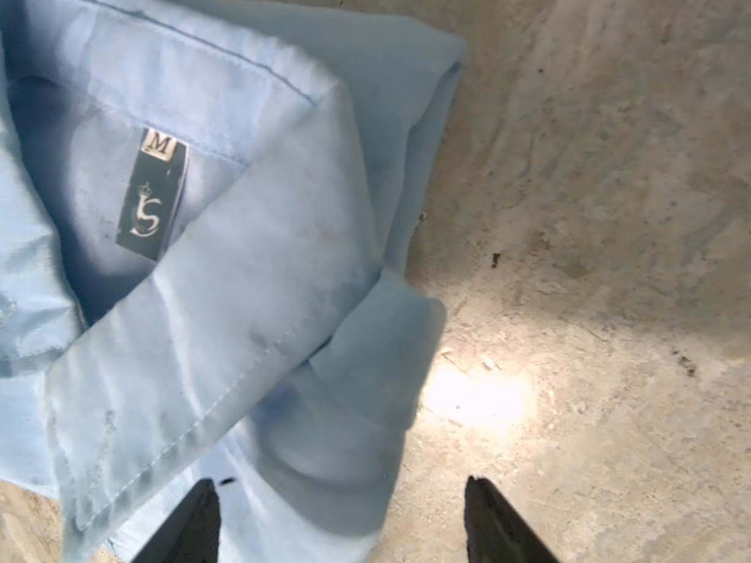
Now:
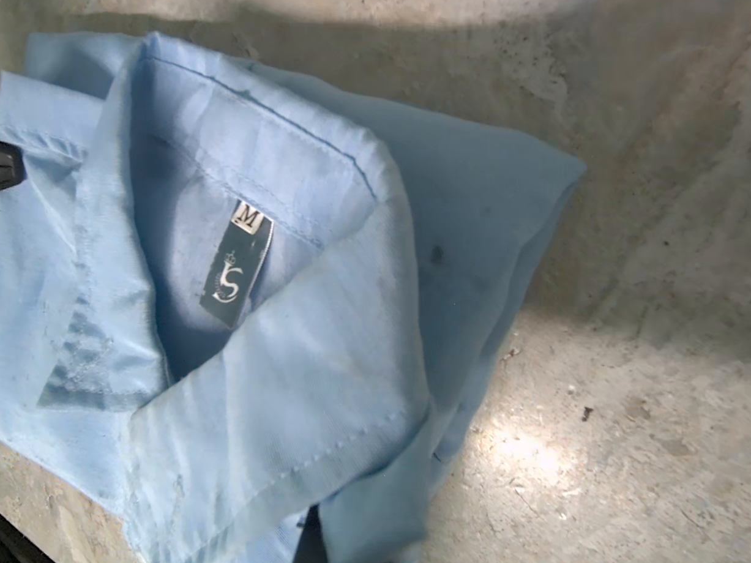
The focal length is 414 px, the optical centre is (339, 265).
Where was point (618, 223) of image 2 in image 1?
[496, 60]
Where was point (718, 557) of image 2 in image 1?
[624, 364]
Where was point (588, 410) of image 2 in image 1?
[496, 256]
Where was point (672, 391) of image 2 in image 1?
[565, 217]
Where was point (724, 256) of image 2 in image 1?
[591, 71]
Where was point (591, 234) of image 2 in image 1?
[474, 78]
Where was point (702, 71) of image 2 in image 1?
out of view
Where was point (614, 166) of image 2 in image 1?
[485, 3]
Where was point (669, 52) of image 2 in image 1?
out of view
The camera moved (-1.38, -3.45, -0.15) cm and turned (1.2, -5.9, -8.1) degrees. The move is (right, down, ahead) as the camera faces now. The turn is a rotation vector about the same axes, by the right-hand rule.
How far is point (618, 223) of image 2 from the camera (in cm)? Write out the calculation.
Match in image 1: (496, 60)
Lens distortion: small, but non-square pixels can throw off triangulation
Depth by eye: about 11.8 cm
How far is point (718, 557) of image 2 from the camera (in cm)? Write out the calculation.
Match in image 1: (624, 364)
Lens distortion: small, but non-square pixels can throw off triangulation
Depth by eye: about 11.8 cm
